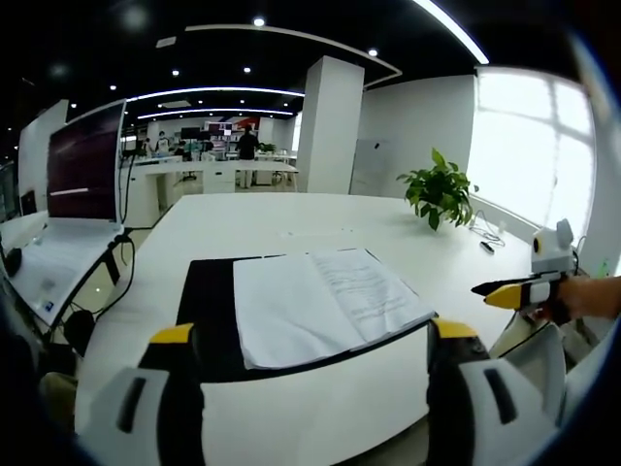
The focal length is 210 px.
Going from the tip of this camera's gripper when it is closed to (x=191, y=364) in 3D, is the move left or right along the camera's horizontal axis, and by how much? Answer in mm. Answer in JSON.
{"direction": "left", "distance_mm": 53}

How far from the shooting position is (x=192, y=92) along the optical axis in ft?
13.051

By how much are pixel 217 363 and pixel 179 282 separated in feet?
0.716

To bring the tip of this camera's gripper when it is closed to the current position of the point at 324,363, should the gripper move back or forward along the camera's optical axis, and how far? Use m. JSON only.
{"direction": "forward", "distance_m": 0.136}

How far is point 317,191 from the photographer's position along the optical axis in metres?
3.051

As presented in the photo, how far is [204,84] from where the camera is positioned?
136.97 inches

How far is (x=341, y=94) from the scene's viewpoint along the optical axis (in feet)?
8.271

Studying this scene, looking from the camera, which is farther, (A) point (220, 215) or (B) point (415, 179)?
(B) point (415, 179)

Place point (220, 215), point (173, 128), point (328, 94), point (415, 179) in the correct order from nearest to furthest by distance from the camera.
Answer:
1. point (220, 215)
2. point (415, 179)
3. point (328, 94)
4. point (173, 128)

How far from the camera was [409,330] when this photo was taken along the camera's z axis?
1.037ft

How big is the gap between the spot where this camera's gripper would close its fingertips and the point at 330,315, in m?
0.238

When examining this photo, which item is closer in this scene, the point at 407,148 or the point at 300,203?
the point at 300,203

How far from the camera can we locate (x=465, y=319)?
330 millimetres

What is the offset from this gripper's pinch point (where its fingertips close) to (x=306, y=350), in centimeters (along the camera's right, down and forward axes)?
(-1.3, 11.5, 14.9)

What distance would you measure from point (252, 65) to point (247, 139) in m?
1.721

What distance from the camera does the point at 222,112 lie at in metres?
5.443

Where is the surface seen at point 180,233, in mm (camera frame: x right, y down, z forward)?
(-425, 3, 562)

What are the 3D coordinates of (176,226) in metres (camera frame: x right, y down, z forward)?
(-0.482, -0.021, 0.605)

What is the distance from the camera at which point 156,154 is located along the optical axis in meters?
4.036

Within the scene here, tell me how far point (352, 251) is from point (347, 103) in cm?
289.6

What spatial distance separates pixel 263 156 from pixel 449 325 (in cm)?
509.6

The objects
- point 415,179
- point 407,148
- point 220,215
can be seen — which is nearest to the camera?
point 220,215

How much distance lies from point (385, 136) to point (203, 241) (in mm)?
3549

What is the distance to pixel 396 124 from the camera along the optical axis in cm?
291.3

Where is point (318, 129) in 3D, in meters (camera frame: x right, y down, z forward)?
(0.086, -1.468, 2.656)

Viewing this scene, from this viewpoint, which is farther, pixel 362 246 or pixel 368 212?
pixel 368 212

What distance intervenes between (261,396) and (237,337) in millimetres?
108
